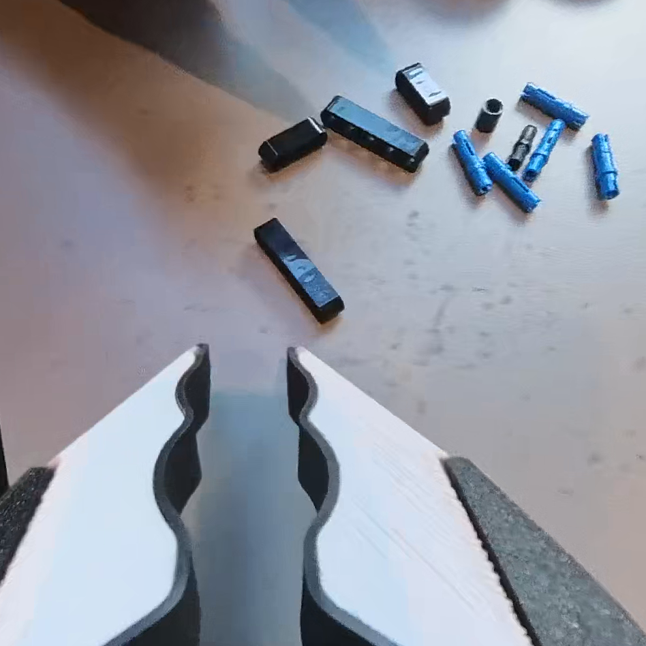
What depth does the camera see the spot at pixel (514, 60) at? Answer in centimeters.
22.8 cm
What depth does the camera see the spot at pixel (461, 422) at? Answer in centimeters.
16.4 cm
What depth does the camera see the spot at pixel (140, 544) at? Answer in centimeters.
7.2 cm
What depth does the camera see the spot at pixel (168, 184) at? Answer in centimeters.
19.5 cm
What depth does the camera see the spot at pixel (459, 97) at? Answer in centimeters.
22.0 cm
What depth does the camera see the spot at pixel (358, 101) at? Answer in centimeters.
21.6 cm
